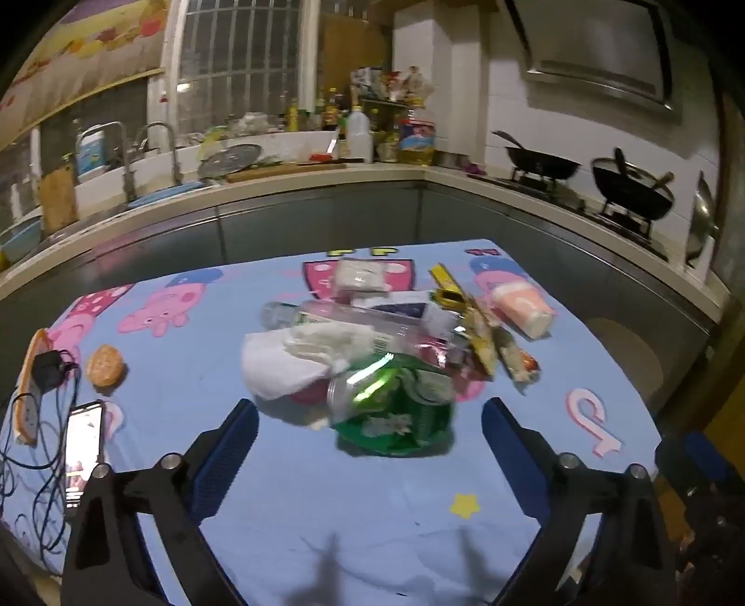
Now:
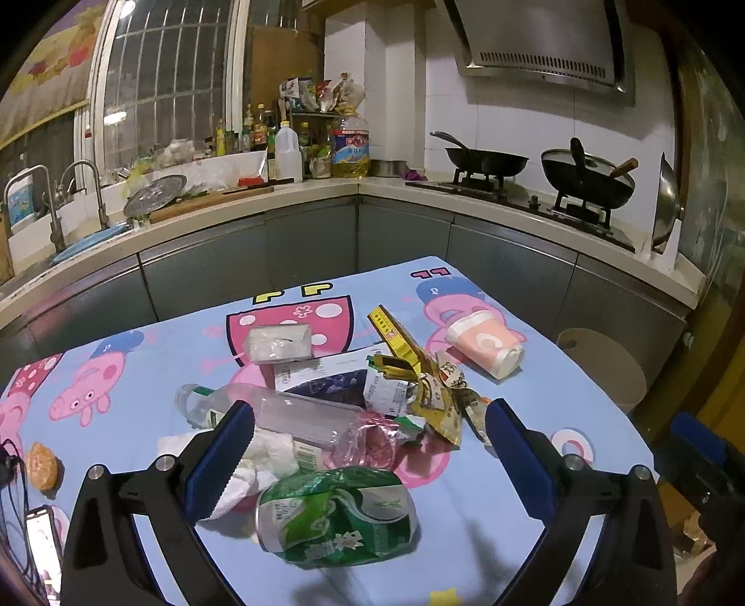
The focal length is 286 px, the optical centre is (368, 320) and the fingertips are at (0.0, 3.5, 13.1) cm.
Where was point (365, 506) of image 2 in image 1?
[420, 386]
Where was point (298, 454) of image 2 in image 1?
[374, 341]
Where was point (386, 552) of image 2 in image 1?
[427, 441]
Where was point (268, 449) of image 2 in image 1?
[351, 334]
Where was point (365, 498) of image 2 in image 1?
[422, 379]
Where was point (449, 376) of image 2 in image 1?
[491, 321]
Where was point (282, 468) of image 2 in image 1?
[358, 353]
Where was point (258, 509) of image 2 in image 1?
[332, 385]
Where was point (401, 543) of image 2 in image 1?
[441, 429]
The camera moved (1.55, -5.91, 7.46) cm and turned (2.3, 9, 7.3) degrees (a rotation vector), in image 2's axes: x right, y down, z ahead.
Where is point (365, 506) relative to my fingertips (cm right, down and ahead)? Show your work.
In image 1: (420, 386)
Lens distortion: too large to triangulate
Depth by eye: about 15.5 cm
Right of the camera: about -0.2 cm
Down from the camera: about 11.8 cm
From the fingertips = (right, down, depth) - fingertips = (-0.2, 11.8, 15.5) - (0.0, 3.5, 13.1) = (-0.2, 8.3, 2.4) cm
Between the fingers? no
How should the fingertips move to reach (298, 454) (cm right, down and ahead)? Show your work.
In image 1: (374, 341)
Lens distortion: too large to triangulate
Depth by eye: about 17.1 cm
Right of the camera: about -4.6 cm
Down from the camera: about 8.9 cm
From the fingertips = (right, down, depth) - fingertips = (-4.6, 8.9, 17.1) - (0.0, 3.5, 13.1) = (-4.6, 5.4, 4.0) cm
Between the fingers? no
